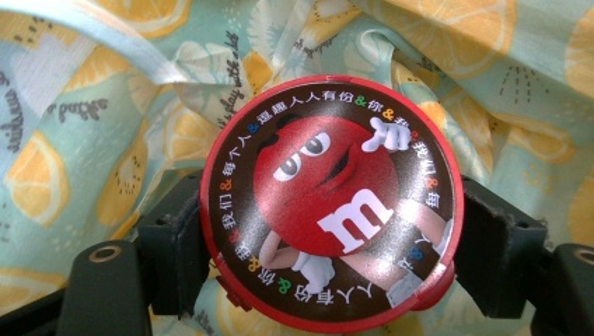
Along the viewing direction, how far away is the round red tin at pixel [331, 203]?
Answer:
63 mm
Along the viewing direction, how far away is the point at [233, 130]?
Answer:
70 mm
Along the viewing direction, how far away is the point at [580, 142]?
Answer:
113 mm
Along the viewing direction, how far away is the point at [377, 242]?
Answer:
61 mm
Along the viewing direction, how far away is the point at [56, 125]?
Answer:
87 mm
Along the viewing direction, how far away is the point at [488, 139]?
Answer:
134 mm
